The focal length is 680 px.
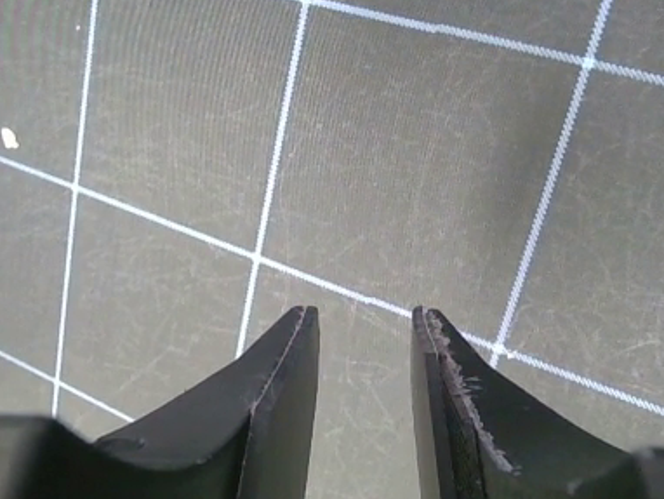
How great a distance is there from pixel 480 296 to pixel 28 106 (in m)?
0.24

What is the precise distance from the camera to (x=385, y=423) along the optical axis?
286mm

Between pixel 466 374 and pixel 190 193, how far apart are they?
225 millimetres

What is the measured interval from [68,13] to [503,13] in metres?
0.20

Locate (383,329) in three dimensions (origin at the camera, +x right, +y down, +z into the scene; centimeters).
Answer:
(2.1, 3.2, 27.7)

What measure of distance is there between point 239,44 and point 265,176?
5.5 centimetres

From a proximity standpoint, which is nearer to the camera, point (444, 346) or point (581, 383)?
point (444, 346)

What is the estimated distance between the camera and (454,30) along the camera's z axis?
239 millimetres

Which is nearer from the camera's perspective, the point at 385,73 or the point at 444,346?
the point at 444,346

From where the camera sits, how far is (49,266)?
1.162 ft

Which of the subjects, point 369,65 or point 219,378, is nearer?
point 219,378

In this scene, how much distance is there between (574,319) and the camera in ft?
0.79

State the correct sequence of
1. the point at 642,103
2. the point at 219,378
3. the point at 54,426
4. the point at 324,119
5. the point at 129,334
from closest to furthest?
the point at 54,426 < the point at 219,378 < the point at 642,103 < the point at 324,119 < the point at 129,334

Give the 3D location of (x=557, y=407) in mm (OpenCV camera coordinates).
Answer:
(85, 59, 251)

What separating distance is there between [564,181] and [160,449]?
196 mm

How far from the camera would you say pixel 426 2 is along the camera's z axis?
24.1 centimetres

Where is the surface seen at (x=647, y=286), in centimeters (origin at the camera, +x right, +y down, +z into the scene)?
(10.9, 1.3, 22.8)

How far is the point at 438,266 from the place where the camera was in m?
0.26

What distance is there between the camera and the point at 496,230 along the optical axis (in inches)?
9.74

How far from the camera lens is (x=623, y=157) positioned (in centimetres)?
22.3

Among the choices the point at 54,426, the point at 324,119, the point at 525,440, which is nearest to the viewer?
the point at 54,426

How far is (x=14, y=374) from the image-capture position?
38.4 centimetres

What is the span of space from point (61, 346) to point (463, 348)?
0.30m
